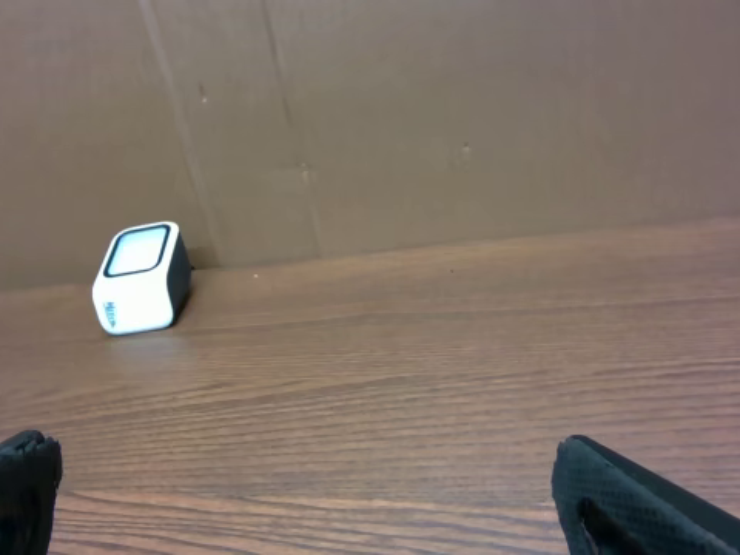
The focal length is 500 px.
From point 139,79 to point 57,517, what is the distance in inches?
19.16

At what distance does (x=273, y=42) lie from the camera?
1.795ft

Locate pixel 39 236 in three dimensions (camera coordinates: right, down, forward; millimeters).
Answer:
(-507, -63, 714)

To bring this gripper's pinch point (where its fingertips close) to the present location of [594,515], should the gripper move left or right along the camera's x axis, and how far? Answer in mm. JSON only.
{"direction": "right", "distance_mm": 48}

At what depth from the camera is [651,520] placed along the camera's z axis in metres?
0.074

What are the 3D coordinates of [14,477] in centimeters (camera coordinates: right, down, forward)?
(-5.7, 3.2, 7.4)

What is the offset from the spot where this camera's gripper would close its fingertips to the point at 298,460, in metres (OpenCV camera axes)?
(-0.040, 0.093, 0.251)

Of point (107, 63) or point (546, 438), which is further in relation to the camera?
point (107, 63)

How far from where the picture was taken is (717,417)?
1.103 ft

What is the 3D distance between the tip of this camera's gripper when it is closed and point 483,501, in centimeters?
23.9

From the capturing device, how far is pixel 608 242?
573mm

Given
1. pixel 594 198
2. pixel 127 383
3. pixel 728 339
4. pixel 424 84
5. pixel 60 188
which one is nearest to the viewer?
pixel 728 339

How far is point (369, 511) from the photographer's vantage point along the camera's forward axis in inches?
11.92

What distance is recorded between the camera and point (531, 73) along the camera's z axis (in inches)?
21.20

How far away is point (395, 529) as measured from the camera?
290 mm

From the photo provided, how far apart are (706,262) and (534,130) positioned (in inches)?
8.29

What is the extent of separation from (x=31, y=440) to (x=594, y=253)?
1.841 ft

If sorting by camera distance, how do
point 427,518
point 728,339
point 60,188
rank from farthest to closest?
point 60,188
point 728,339
point 427,518

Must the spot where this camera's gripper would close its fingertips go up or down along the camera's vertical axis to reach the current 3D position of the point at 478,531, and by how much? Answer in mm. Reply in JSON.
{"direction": "down", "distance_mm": 106}

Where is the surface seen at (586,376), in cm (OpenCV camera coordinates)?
(15.7, 7.3, 38.3)

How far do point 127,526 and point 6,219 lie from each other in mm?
616

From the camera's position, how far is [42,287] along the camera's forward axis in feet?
2.401

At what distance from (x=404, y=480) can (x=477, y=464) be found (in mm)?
47

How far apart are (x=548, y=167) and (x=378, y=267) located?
0.723ft

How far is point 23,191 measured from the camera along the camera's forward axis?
67.9cm

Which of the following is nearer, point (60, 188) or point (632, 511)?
point (632, 511)

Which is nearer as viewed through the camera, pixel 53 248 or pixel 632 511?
pixel 632 511
